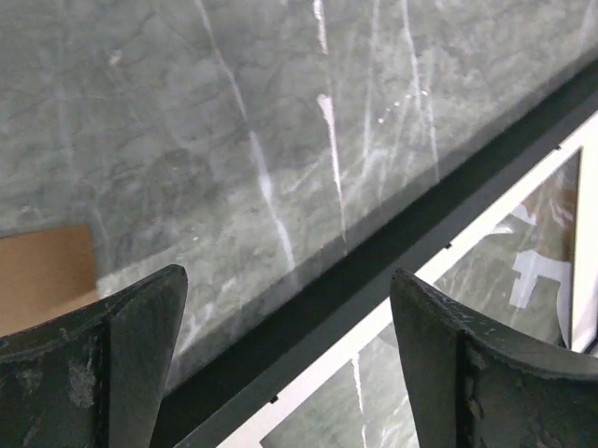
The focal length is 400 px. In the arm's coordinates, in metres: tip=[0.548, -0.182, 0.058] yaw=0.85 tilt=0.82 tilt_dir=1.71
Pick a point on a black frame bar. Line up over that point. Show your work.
Black frame bar: at (241, 380)
Where the gripper would land: (239, 244)
Offset right in the image ~ -0.009 m
Offset up in the image ~ -0.057 m
Image right, in the arm's axes = (cos(yaw), sin(yaw)) = (cos(0.85), sin(0.85)) = (0.660, 0.751)
Image up, in the arm's axes = (-sin(yaw), cos(yaw)) = (-0.751, 0.660)
Move = offset right * image right + offset up * image up = -0.009 * (0.660, 0.751) + (-0.057) * (-0.751, 0.660) = (0.037, -0.044) m
New position = tip + move = (0.548, -0.182) + (0.037, -0.044) = (0.585, -0.226) m
Distance to move = sqrt(0.037**2 + (-0.044)**2) = 0.057 m
Lined up before moving (within 0.02 m)? 0.057 >= 0.02, so no
